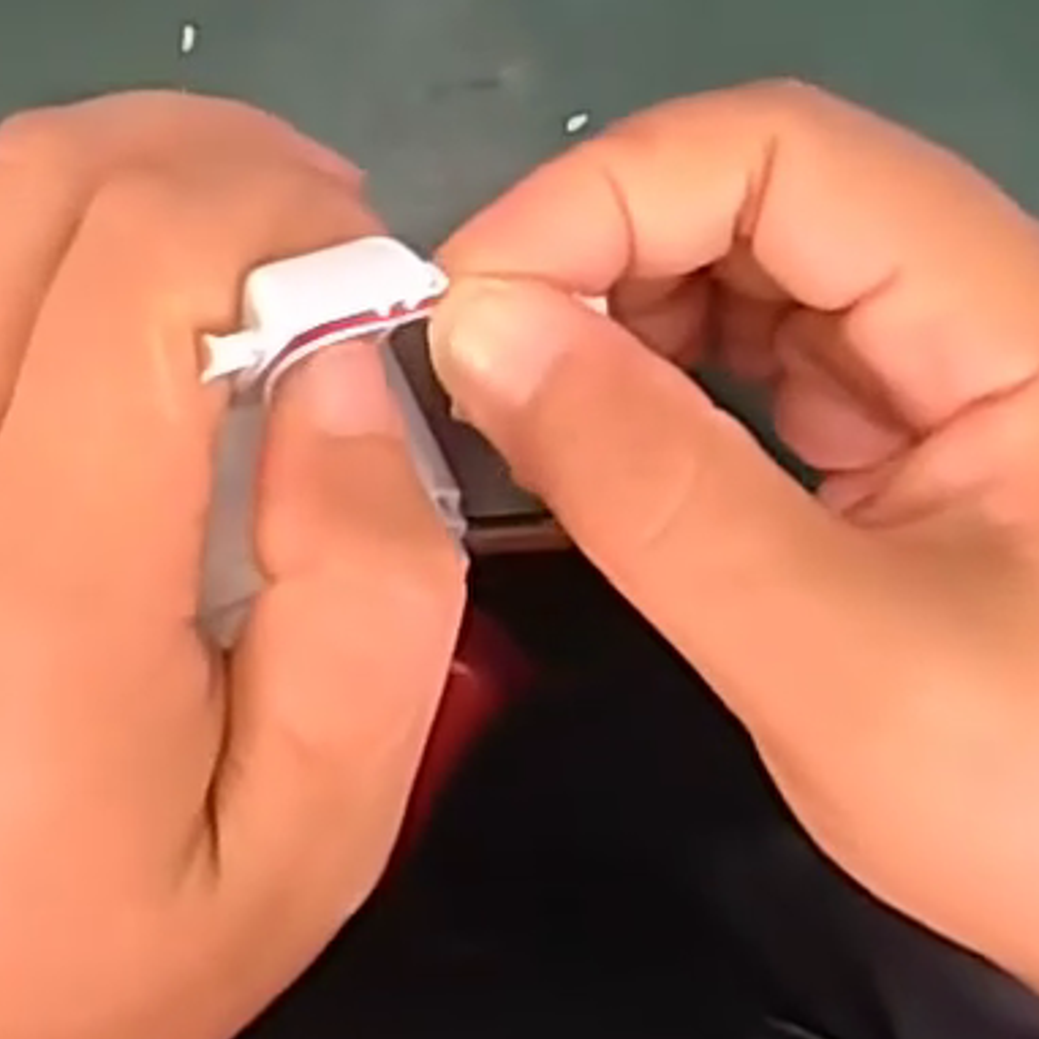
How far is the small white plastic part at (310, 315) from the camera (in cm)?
18.7
